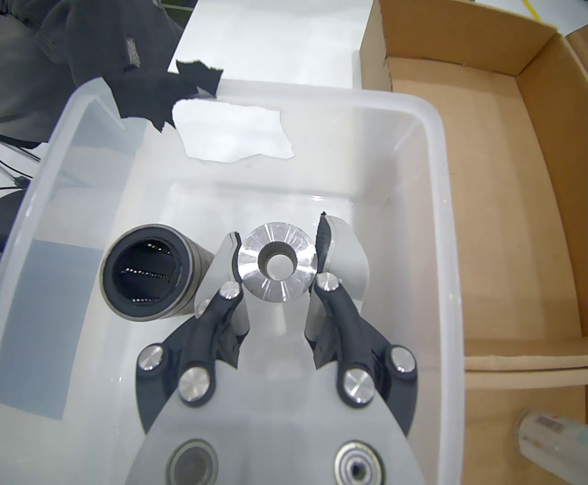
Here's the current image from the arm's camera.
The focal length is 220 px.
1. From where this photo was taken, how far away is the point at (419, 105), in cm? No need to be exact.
roughly 11 cm
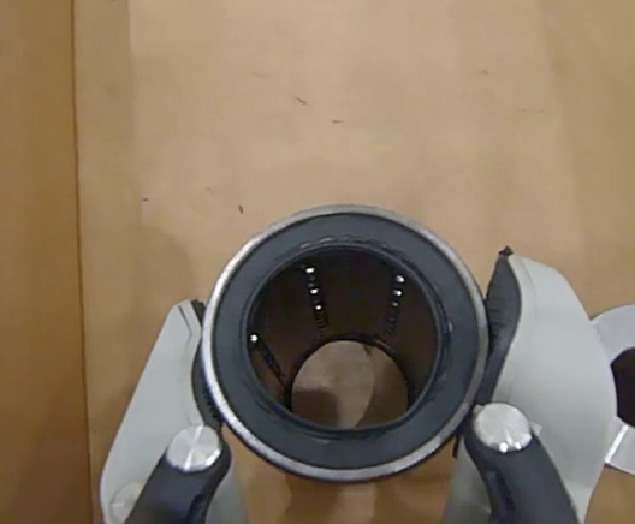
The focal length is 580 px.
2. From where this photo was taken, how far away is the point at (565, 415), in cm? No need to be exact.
roughly 9 cm
